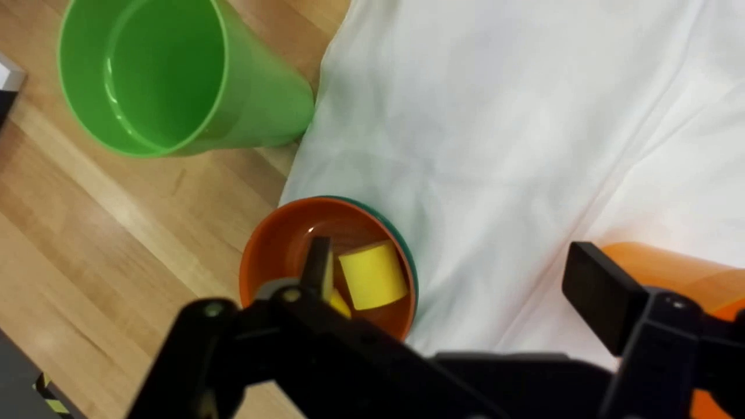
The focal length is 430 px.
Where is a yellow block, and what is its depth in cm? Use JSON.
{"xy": [376, 283], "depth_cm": 27.0}
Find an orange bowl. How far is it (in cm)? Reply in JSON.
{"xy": [322, 216], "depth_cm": 30.8}
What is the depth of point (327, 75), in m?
0.32
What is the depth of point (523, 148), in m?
0.29
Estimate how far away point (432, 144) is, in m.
0.31
